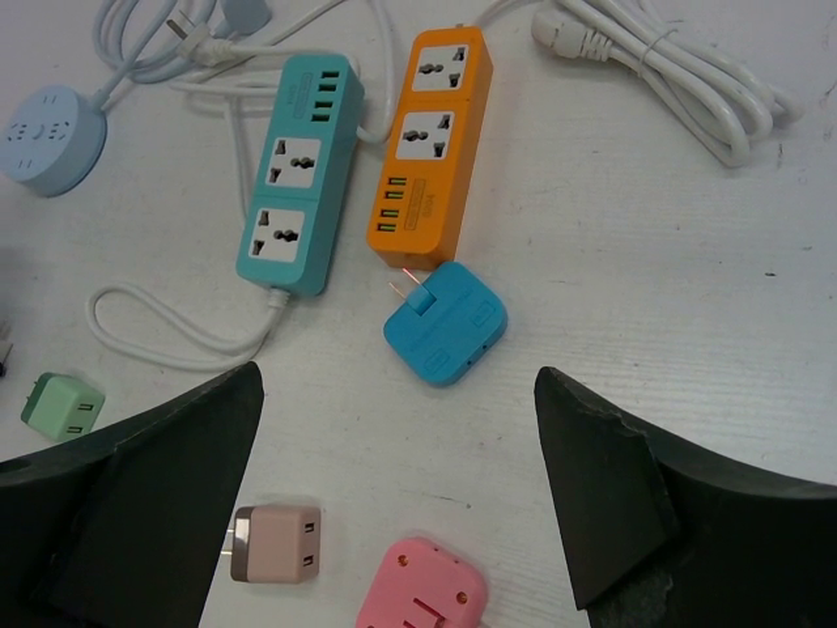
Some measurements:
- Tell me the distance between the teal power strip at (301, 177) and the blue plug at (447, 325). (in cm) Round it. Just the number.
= 13
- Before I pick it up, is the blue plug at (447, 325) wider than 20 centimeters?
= Nope
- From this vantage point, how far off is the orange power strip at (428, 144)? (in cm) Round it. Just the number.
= 32
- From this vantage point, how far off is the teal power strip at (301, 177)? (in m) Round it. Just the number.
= 0.33
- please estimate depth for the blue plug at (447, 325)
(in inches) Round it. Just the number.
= 12
